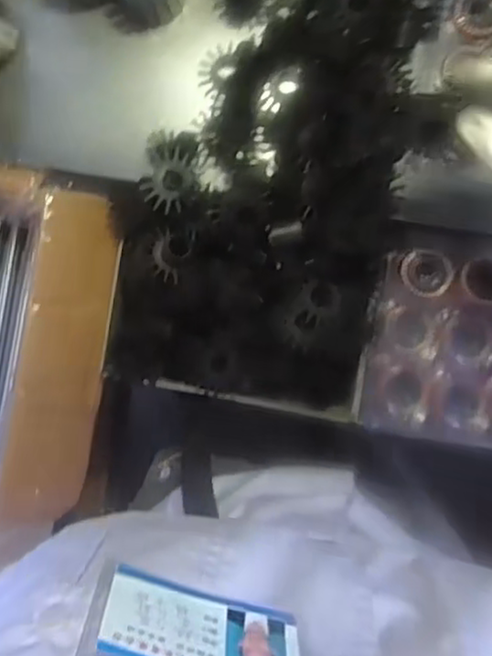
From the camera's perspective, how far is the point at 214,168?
53.4cm

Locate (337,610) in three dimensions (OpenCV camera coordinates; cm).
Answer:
(4.4, 13.8, 37.8)

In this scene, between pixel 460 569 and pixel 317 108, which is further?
pixel 317 108

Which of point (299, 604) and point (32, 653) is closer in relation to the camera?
point (32, 653)

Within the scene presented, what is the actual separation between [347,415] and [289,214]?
18.4 centimetres

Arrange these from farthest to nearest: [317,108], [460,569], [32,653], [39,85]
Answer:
1. [39,85]
2. [317,108]
3. [460,569]
4. [32,653]

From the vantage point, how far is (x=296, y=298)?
540 millimetres

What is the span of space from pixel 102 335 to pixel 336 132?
0.258 meters

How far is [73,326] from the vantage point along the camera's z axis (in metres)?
0.561

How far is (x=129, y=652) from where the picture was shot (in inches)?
11.79

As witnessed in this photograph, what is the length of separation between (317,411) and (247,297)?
0.125 meters

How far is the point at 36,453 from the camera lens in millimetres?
556

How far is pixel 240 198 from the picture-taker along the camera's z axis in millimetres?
498

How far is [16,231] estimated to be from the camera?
60.4cm

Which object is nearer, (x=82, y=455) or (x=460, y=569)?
(x=460, y=569)

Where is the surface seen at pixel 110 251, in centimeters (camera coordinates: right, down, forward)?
(-11.5, -6.6, 56.8)

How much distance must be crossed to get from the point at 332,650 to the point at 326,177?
0.945 feet

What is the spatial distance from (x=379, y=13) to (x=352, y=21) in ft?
0.069

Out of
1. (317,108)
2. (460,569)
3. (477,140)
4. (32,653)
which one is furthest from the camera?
(317,108)

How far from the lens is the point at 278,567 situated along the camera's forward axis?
40.2 cm

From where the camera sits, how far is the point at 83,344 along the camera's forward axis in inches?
22.51

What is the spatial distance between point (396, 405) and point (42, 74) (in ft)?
1.276

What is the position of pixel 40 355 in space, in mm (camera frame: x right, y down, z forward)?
(-164, 21, 543)
